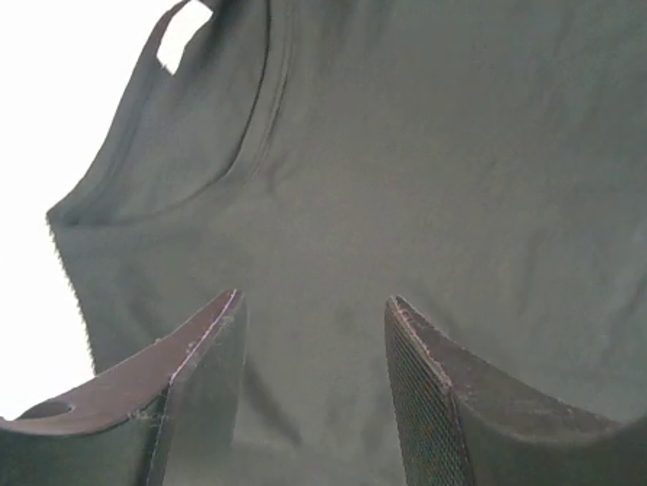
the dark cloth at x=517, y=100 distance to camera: 0.318 metres
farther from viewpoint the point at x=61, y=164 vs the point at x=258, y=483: the point at x=258, y=483
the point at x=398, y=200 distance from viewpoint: 0.316 metres
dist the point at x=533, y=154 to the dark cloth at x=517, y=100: 0.032 metres
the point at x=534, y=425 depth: 0.067 metres
